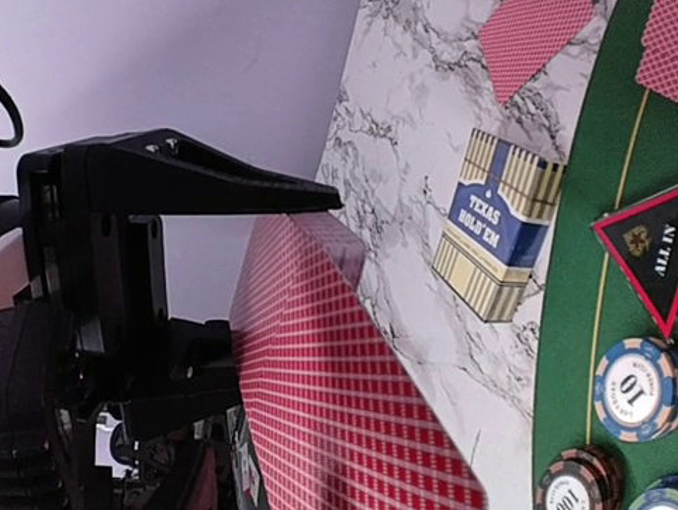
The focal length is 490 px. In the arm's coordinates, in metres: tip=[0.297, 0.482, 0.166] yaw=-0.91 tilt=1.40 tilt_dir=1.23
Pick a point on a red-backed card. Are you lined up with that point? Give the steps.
Red-backed card: pixel (547, 7)
Where the gripper would land, going straight down: (296, 460)
Offset right in the picture ≈ 0.011 m
Offset up in the picture ≈ 0.209 m
Picture right, in the arm's axes = (cos(yaw), sin(yaw)) = (cos(-0.91), sin(-0.91)) = (0.614, -0.790)
Picture up, in the arm's axes = (-sin(yaw), cos(yaw)) = (0.790, 0.614)
Move = offset right × picture right + offset up × picture up = 0.011 × (0.614, -0.790) + 0.209 × (0.790, 0.614) = (0.172, 0.120) m
New position = tip + move = (0.297, 0.482) + (0.172, 0.120) = (0.469, 0.602) m
Distance to move = √(0.172² + 0.120²) = 0.210 m
Lined up (within 0.02 m)? 0.210 ≥ 0.02, so no
